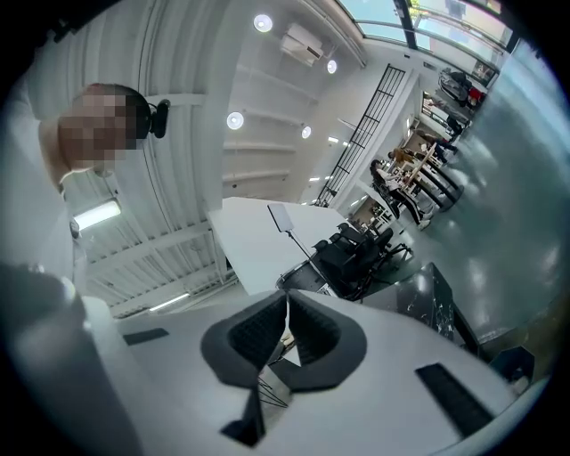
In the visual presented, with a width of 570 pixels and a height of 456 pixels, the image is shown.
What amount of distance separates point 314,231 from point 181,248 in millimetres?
3043

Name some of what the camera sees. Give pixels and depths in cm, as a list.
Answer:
- ceiling (179, 134): 113.0 cm

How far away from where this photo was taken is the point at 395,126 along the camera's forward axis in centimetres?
373.6

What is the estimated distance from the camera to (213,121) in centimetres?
110.1

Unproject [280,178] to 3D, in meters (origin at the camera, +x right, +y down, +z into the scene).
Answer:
(-0.316, -2.858, 8.010)

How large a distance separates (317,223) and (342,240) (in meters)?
0.84

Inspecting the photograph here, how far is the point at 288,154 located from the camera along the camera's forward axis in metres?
7.11

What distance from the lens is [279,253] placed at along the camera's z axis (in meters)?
2.15

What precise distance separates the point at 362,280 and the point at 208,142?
3066 millimetres

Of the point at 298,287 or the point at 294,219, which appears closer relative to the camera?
the point at 298,287

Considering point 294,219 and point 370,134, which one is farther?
point 370,134

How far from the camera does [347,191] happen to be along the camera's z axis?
20.402 feet

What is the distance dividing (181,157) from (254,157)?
5286mm

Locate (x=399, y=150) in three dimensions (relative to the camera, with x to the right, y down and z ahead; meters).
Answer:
(3.136, -2.057, 2.801)

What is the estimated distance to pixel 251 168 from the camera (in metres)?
6.41

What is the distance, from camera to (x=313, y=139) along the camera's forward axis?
6592 mm

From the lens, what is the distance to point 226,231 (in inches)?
78.09

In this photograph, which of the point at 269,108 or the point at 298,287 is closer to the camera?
the point at 298,287
